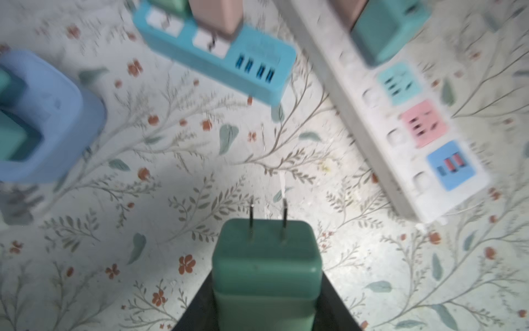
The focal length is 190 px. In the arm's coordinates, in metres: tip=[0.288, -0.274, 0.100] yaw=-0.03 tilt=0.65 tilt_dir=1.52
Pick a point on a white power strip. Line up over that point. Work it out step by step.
White power strip: pixel (357, 100)
Spot straight below the gripper: (263, 273)
Offset right in the picture ≈ 0.090 m
Offset up in the picture ≈ 0.121 m
Picture right, in the arm's axes = (cos(yaw), sin(yaw)) = (cos(-0.03), sin(-0.03)) = (1.000, -0.030)
Picture up, in the arm's axes = (-sin(yaw), cos(yaw)) = (0.030, 1.000)
Move = offset right * picture right + offset up * picture up = 0.090 * (1.000, -0.030) + 0.121 * (0.030, 1.000) = (0.094, 0.118) m
Target = tip + move = (0.288, -0.274) + (0.094, 0.118) = (0.382, -0.156) m
Length of the move = sqrt(0.094^2 + 0.118^2) = 0.151 m
Already lined up (within 0.02 m)? 0.151 >= 0.02, so no
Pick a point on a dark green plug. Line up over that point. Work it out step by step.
Dark green plug: pixel (266, 258)
Spot straight below the gripper: (263, 273)
Offset right in the picture ≈ 0.001 m
Offset up in the picture ≈ 0.015 m
Picture right, in the arm's axes = (cos(yaw), sin(yaw)) = (cos(-0.03), sin(-0.03)) = (1.000, -0.030)
Picture up, in the arm's axes = (-sin(yaw), cos(yaw)) = (0.030, 1.000)
Move = offset right * picture right + offset up * picture up = 0.001 * (1.000, -0.030) + 0.015 * (0.030, 1.000) = (0.001, 0.015) m
Target = tip + move = (0.288, -0.274) + (0.001, 0.015) = (0.289, -0.259) m
Length of the move = sqrt(0.001^2 + 0.015^2) = 0.015 m
Already lined up (within 0.02 m)? 0.015 < 0.02, so yes
